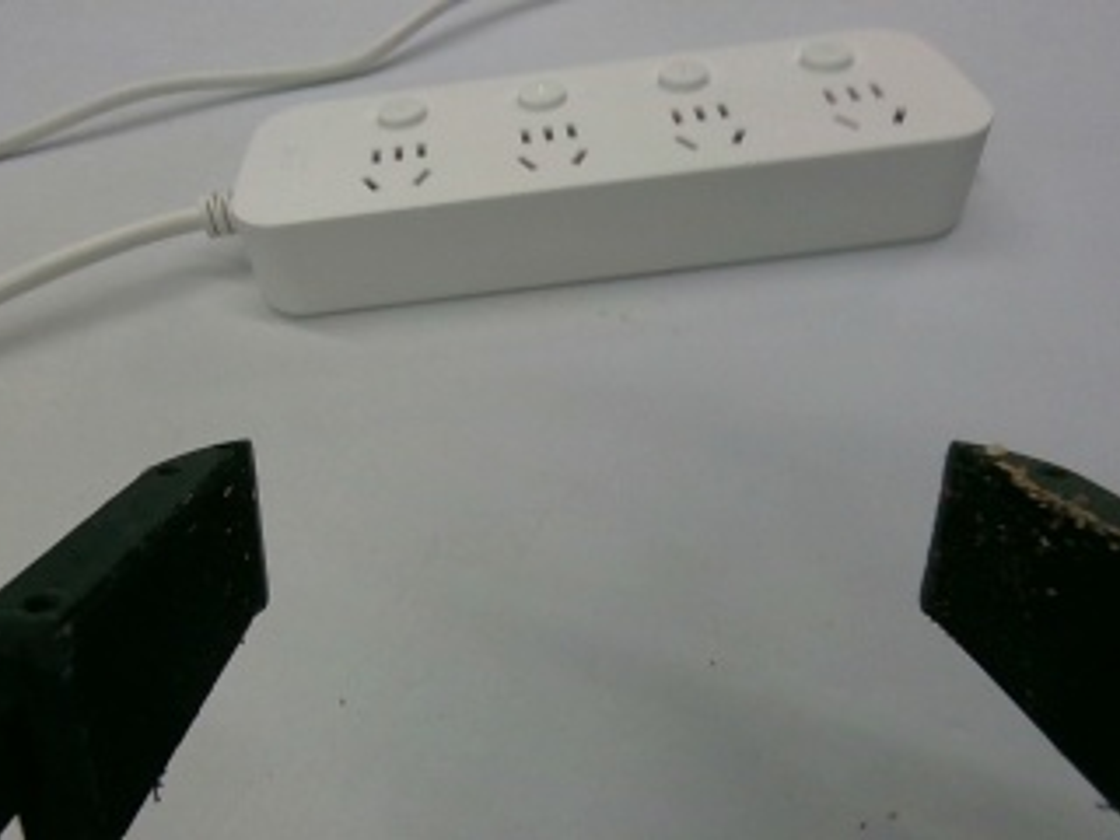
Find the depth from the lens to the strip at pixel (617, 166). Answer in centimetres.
About 19.8 centimetres

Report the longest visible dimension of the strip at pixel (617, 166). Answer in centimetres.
About 19.6 centimetres

